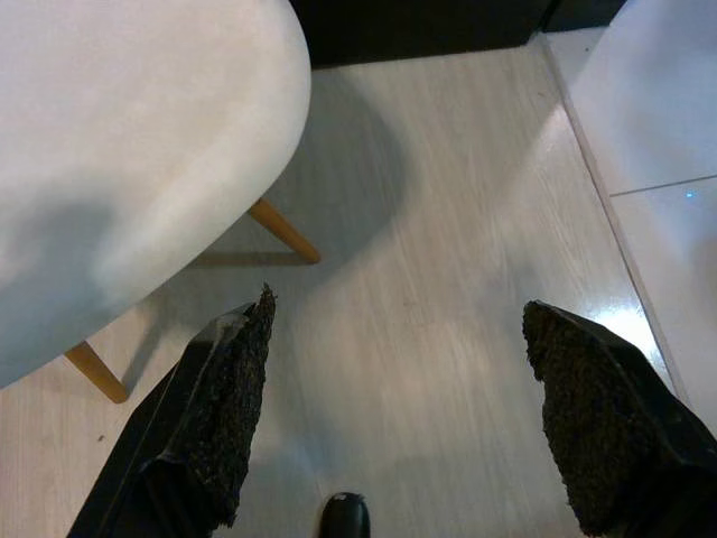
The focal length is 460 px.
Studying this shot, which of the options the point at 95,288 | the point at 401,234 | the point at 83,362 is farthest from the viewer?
the point at 401,234

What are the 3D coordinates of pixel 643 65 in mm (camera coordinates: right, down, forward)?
(534, -373, 848)

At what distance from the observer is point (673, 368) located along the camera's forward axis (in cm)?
67.0

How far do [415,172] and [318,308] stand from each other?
280 mm

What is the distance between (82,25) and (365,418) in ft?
1.79

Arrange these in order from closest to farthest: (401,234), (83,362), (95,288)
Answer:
(95,288) → (83,362) → (401,234)

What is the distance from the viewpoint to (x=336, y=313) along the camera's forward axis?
0.68 meters

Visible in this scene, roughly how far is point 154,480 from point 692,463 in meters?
0.08

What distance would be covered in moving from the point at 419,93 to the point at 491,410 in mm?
544

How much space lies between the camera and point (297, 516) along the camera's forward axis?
60.3 centimetres

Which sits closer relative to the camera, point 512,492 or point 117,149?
point 117,149

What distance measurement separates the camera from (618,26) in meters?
0.87

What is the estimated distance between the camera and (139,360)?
2.089 feet

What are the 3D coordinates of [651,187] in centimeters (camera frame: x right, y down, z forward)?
(49.7, -13.0, 76.8)

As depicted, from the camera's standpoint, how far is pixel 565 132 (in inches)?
31.31

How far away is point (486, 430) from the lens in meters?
0.65

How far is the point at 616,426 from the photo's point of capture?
0.07 metres

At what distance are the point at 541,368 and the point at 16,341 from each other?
30.8cm

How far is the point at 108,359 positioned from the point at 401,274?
17.53 inches

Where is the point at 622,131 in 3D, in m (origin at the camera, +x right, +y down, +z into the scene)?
(0.466, -0.234, 0.799)

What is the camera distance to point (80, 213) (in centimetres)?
29.8

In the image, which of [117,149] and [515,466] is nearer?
[117,149]

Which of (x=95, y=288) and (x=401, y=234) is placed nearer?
(x=95, y=288)
